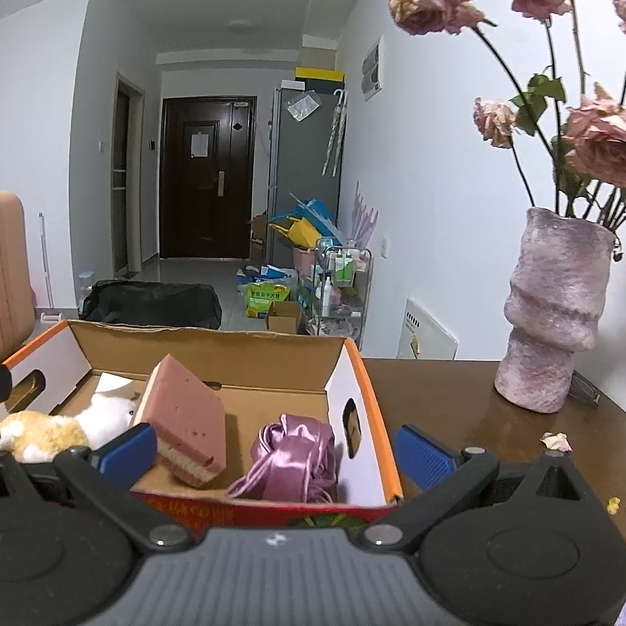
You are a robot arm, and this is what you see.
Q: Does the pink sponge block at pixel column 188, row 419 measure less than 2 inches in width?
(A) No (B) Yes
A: (A) No
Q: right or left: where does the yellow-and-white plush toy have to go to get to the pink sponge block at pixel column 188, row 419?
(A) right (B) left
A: (A) right
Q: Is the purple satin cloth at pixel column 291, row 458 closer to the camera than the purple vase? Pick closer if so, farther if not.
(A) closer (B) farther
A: (A) closer
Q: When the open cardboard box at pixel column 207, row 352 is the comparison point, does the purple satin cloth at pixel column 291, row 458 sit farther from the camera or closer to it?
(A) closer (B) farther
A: (A) closer
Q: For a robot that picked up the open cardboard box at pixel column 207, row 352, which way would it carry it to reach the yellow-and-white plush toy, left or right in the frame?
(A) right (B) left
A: (B) left
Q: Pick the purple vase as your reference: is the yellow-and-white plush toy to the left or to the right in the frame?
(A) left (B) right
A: (A) left
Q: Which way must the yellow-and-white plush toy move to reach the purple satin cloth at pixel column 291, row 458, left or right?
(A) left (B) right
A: (B) right
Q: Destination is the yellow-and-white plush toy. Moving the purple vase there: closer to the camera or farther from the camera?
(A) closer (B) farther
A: (A) closer
